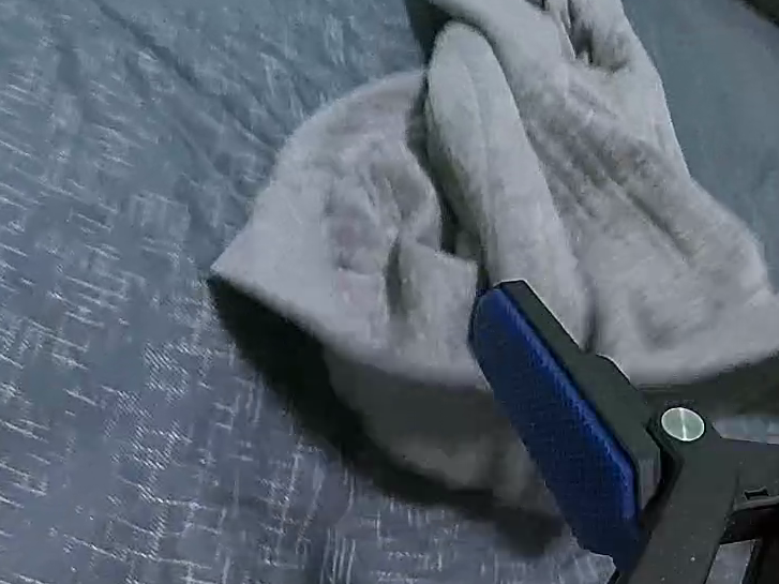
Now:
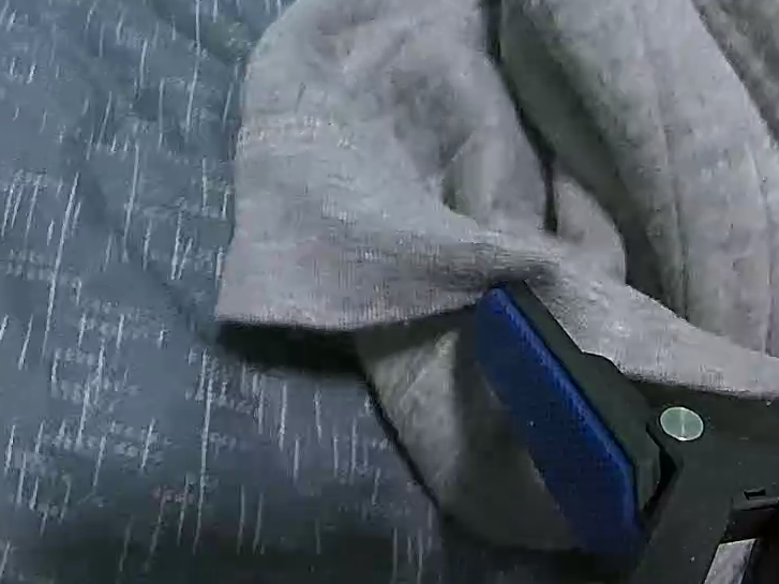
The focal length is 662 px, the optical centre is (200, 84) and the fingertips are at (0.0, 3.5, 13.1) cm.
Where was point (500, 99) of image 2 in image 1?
[433, 188]
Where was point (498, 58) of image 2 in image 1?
[430, 164]
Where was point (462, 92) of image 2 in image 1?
[414, 181]
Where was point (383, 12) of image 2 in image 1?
[364, 127]
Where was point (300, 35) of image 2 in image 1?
[316, 134]
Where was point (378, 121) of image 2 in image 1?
[361, 190]
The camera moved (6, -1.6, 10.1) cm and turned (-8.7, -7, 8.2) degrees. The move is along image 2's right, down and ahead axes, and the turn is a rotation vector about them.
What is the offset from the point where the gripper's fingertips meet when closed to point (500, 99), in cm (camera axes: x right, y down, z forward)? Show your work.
Same point in image 1: (433, 188)
Lens distortion: too large to triangulate
Depth by eye: about 15.8 cm
Right of the camera: about 7.7 cm
Down from the camera: about 0.4 cm
Offset = (right, down, depth) - fingertips = (7.7, 0.4, 15.8) - (0.0, 3.5, 13.1) = (7.7, -3.1, 2.7) cm
Between the fingers? no
